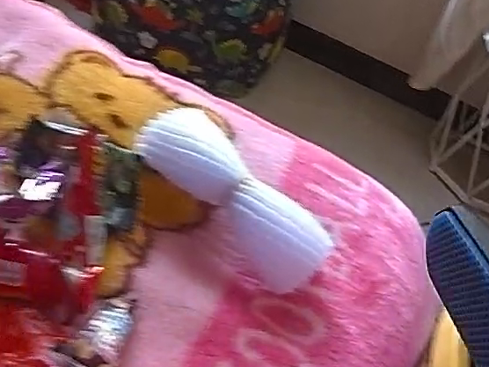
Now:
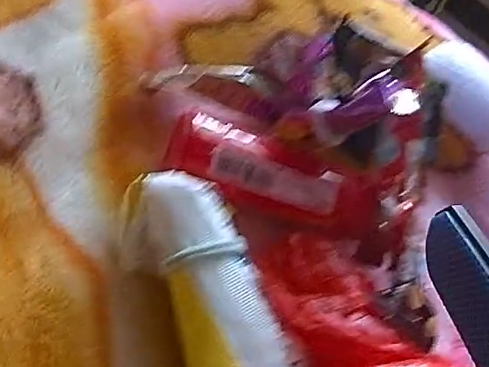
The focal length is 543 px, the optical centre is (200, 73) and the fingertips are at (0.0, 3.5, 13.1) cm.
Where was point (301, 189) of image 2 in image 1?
out of view
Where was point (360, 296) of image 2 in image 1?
[39, 351]
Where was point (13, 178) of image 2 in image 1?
out of view
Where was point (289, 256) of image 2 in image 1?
out of view
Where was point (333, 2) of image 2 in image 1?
[65, 92]
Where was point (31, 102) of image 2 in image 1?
out of view
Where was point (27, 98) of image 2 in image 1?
out of view
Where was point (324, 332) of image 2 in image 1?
out of view
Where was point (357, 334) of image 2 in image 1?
out of view
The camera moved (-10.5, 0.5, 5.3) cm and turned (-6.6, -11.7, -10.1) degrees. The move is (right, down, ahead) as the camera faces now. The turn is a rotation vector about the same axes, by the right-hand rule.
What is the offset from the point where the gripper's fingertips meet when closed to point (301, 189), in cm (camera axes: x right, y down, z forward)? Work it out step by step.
Same point in image 1: out of view, so can't triangulate
Depth ~ 21.7 cm
Right of the camera ~ 4.2 cm
Down from the camera ~ 4.8 cm
Offset = (right, down, depth) - fingertips = (4.2, 4.8, 21.7) - (0.0, 3.5, 13.1) = (4.2, 1.3, 8.6) cm
Between the fingers? no
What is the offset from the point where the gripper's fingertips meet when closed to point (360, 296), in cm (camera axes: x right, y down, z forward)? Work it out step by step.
Same point in image 1: (39, 351)
Lens distortion: too large to triangulate
Depth ~ 18.4 cm
Right of the camera ~ 6.0 cm
Down from the camera ~ 8.3 cm
Offset = (right, down, depth) - fingertips = (6.0, 8.3, 18.4) - (0.0, 3.5, 13.1) = (6.0, 4.8, 5.3) cm
Between the fingers? no
